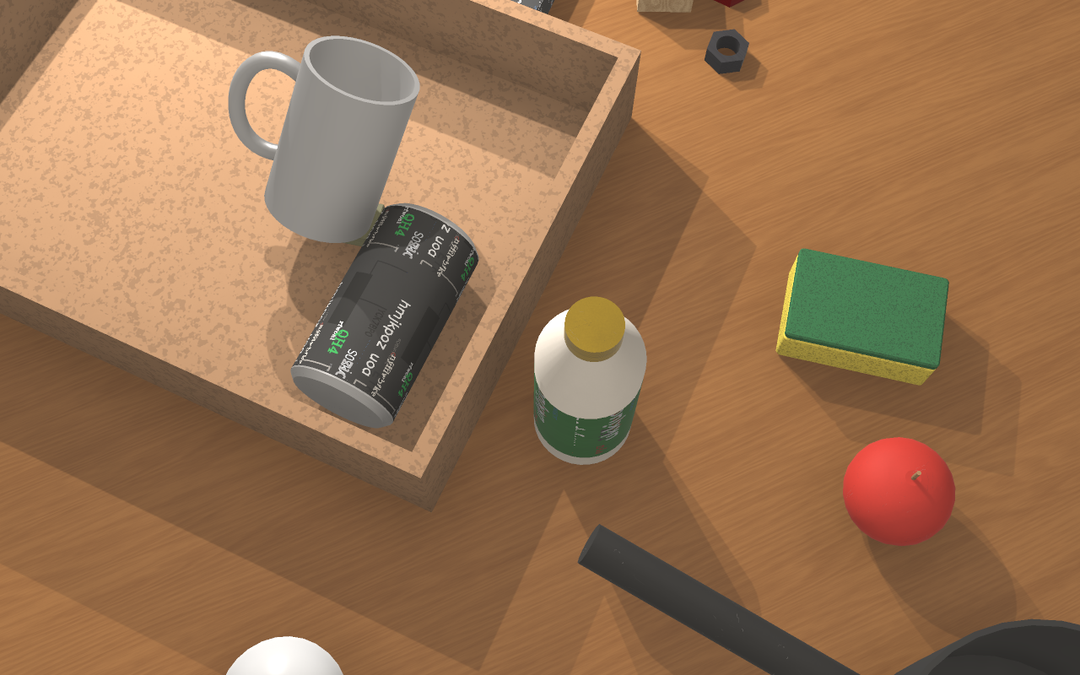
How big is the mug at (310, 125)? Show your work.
True size ~ 11.4 cm
Edges: (277, 220), (343, 36)
Size in pixels = sqrt((343 - 277)**2 + (220 - 36)**2) = 195 px
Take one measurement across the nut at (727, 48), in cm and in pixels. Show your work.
True size ~ 3.4 cm
Edges: (718, 73), (734, 29)
Size in pixels = sqrt((734 - 718)**2 + (73 - 29)**2) = 47 px
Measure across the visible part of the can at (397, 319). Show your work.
True size ~ 6.4 cm
Edges: (339, 286), (435, 341)
Size in pixels = sqrt((435 - 339)**2 + (341 - 286)**2) = 111 px
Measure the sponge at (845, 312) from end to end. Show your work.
True size ~ 9.5 cm
Edges: (785, 300), (942, 333)
Size in pixels = sqrt((942 - 785)**2 + (333 - 300)**2) = 160 px
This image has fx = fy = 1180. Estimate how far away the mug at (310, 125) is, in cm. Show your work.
Depth = focal length * true size / size in pixels = 1180 * 11.4 / 195 = 69.0 cm
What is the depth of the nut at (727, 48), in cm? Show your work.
Depth = focal length * true size / size in pixels = 1180 * 3.4 / 47 = 85.4 cm
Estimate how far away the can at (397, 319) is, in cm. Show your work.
Depth = focal length * true size / size in pixels = 1180 * 6.4 / 111 = 68.0 cm
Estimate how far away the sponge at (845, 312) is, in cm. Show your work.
Depth = focal length * true size / size in pixels = 1180 * 9.5 / 160 = 70.1 cm
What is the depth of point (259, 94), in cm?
79.7
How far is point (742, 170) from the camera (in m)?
0.78
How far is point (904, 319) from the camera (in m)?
0.70
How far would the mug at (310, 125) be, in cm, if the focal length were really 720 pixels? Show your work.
Depth = focal length * true size / size in pixels = 720 * 11.4 / 195 = 42.1 cm
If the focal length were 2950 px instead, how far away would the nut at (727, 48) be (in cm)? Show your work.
Depth = focal length * true size / size in pixels = 2950 * 3.4 / 47 = 213.4 cm
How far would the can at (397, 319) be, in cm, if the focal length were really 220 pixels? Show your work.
Depth = focal length * true size / size in pixels = 220 * 6.4 / 111 = 12.7 cm
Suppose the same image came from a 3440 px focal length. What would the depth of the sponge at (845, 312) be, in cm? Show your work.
Depth = focal length * true size / size in pixels = 3440 * 9.5 / 160 = 204.2 cm
